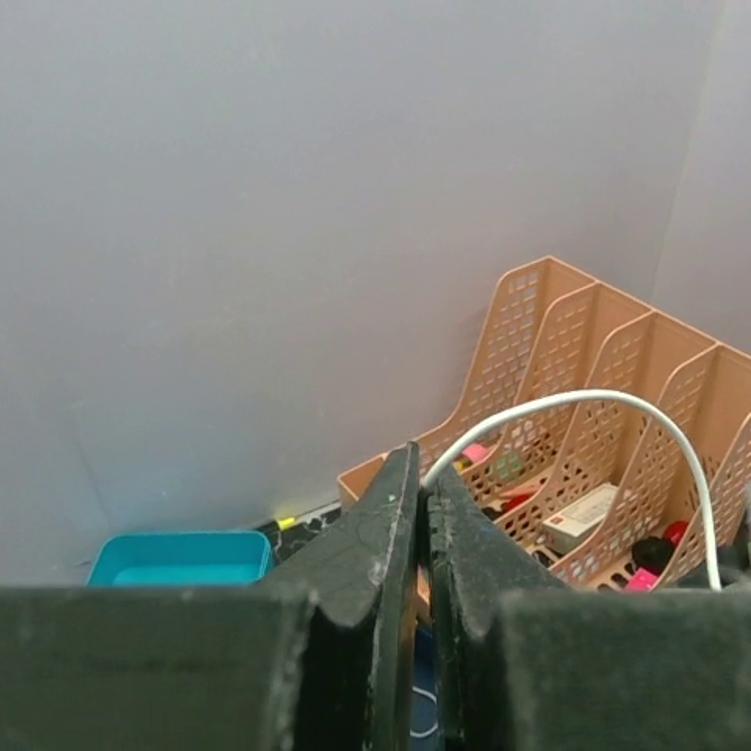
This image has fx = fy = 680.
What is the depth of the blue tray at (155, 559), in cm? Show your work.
Real size ≈ 18.6 cm
Edge pixels: (95, 561), (269, 556)
Size in pixels = √((269 − 95)² + (561 − 556)²) = 174 px
Depth = focal length × real size ÷ size in pixels = 680 × 18.6 ÷ 174 = 72.7 cm
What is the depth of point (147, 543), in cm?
76.0
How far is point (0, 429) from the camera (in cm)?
62.5
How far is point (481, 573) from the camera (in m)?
0.081
